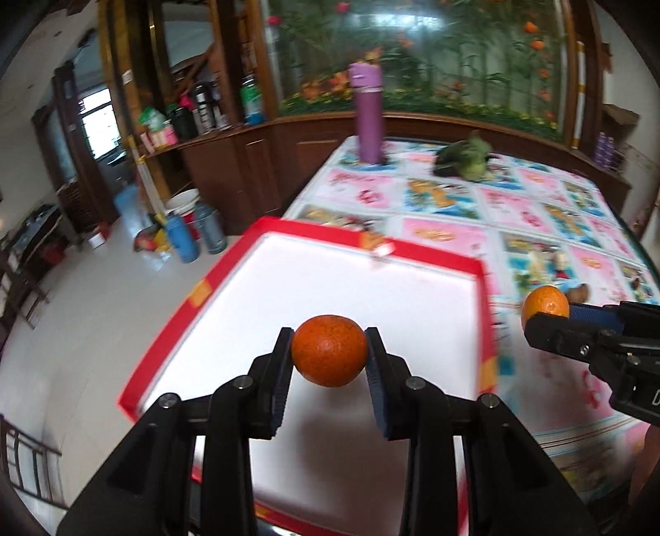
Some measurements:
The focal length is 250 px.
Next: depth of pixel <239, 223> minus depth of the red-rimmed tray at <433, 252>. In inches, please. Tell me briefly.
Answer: The extra depth of pixel <239, 223> over the red-rimmed tray at <433, 252> is 52.7 inches.
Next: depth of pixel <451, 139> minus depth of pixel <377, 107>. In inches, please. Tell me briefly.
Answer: The extra depth of pixel <451, 139> over pixel <377, 107> is 24.6 inches.
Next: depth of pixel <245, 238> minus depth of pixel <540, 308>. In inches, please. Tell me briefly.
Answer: The extra depth of pixel <245, 238> over pixel <540, 308> is 6.6 inches.
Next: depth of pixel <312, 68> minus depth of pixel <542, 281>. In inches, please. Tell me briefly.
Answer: The extra depth of pixel <312, 68> over pixel <542, 281> is 31.3 inches.
